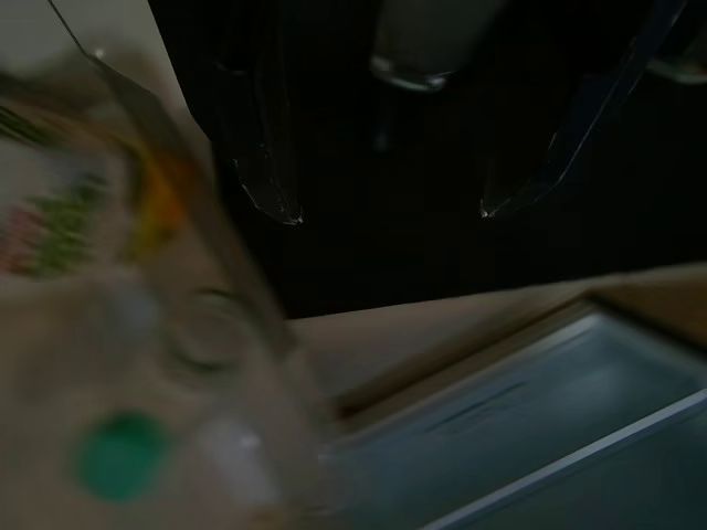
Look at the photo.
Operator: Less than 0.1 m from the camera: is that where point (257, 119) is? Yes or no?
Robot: yes
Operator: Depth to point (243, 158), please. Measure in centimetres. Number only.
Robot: 7.8
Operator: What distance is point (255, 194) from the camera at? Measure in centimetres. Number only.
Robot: 9.4
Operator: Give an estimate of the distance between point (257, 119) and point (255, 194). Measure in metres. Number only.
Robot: 0.026
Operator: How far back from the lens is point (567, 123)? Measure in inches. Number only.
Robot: 2.8
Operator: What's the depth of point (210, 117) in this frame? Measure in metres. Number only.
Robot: 0.071
